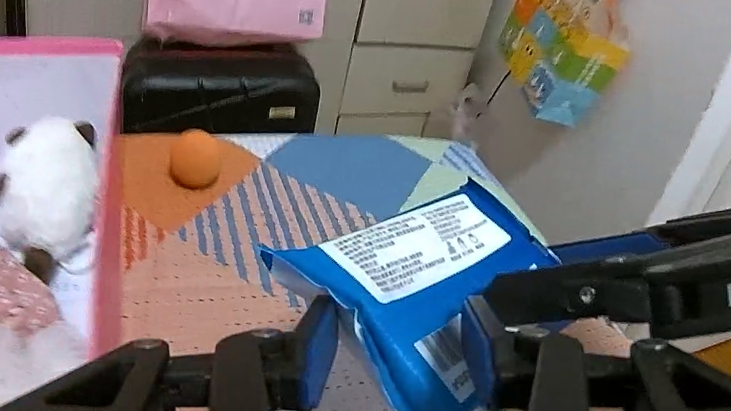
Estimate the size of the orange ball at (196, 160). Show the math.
Actual size ≈ 4.5 cm
Opposite edges: (196, 129), (196, 188)
Size in the image = 188 - 129 = 59 px
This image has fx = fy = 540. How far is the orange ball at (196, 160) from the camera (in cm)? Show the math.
Distance from the camera = focal length · actual size / size in the image = 540 · 4.5 / 59 = 41.2 cm
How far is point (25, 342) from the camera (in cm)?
19.8
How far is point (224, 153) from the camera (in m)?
0.441
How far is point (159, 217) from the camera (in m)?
0.356
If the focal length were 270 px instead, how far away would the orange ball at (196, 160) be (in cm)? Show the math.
Distance from the camera = focal length · actual size / size in the image = 270 · 4.5 / 59 = 20.6 cm
